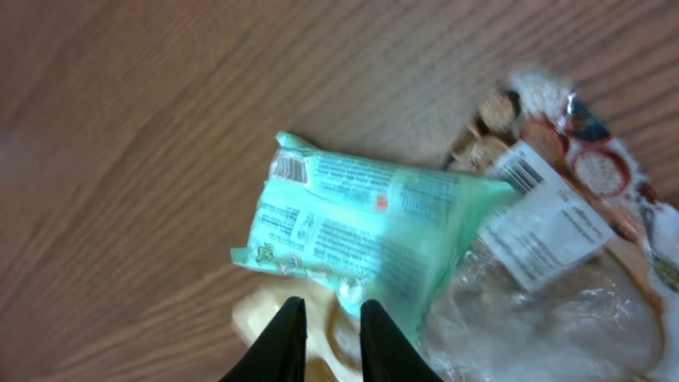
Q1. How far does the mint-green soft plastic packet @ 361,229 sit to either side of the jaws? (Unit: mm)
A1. 12 mm to the right

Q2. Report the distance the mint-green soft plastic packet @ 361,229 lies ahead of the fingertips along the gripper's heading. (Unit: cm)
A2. approx. 7.1 cm

